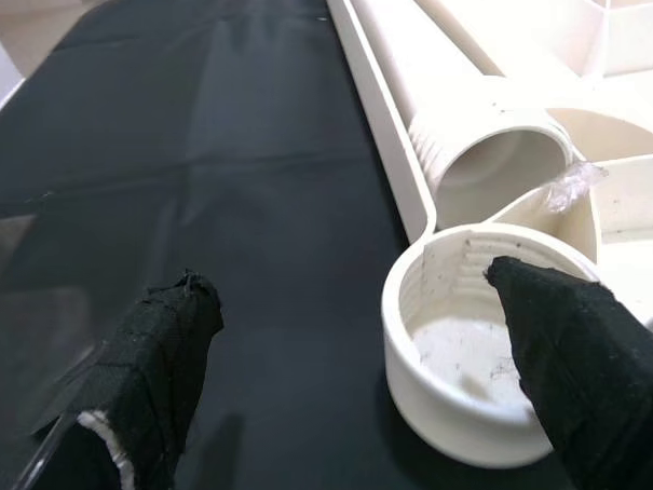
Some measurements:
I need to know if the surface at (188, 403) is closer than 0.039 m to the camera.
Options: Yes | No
No
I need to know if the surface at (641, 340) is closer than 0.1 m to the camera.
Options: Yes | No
Yes
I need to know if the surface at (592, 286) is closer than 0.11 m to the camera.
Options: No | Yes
Yes
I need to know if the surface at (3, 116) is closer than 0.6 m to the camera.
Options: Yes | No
Yes
